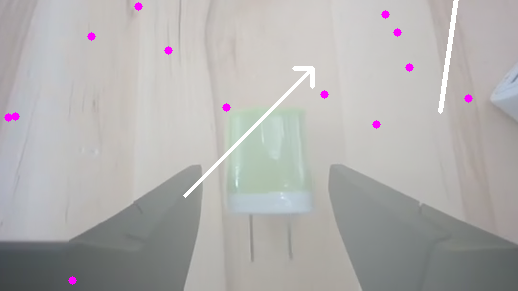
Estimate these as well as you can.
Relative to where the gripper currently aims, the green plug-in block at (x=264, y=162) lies 0.1 inches to the left and 0.4 inches up.
